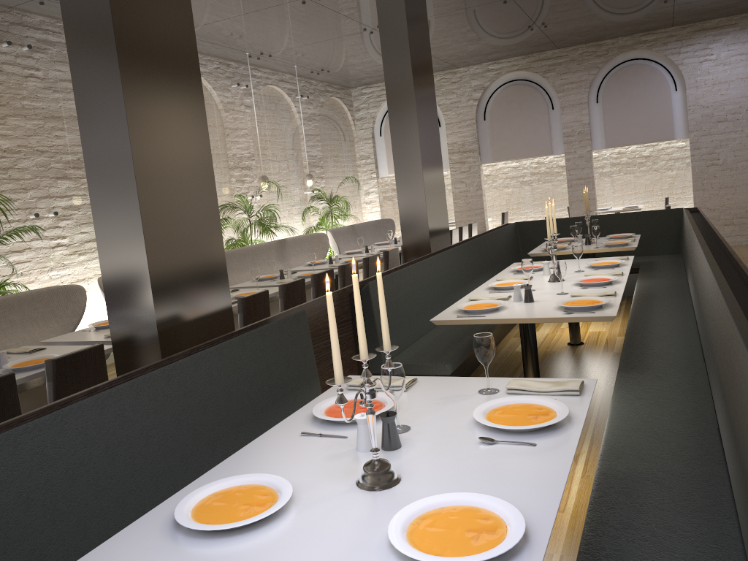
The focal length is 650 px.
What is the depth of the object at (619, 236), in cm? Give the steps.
Endpoints: (607, 236), (635, 235)
Real size ≈ 32.5 cm
Apparent size = √((635 - 607)² + (236 - 235)²) = 28 px
Depth = focal length × real size / apparent size = 650 × 32.5 / 28 = 754.5 cm
